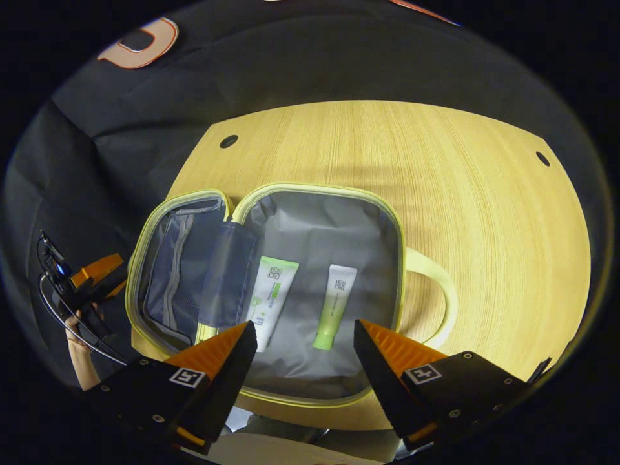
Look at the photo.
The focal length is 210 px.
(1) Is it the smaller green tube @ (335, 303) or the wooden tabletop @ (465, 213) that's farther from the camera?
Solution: wooden tabletop
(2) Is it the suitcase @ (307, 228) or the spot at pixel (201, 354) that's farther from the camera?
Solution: suitcase @ (307, 228)
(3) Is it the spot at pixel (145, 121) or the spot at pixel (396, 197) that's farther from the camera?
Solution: spot at pixel (145, 121)
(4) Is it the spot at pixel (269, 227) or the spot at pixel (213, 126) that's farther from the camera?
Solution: spot at pixel (213, 126)
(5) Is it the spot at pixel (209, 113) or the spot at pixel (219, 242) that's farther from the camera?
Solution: spot at pixel (209, 113)
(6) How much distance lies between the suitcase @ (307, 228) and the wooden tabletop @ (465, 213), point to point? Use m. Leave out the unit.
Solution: 0.285
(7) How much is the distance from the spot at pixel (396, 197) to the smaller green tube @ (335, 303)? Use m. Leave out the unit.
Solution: 0.223
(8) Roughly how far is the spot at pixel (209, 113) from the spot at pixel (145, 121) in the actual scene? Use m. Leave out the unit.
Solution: 0.238
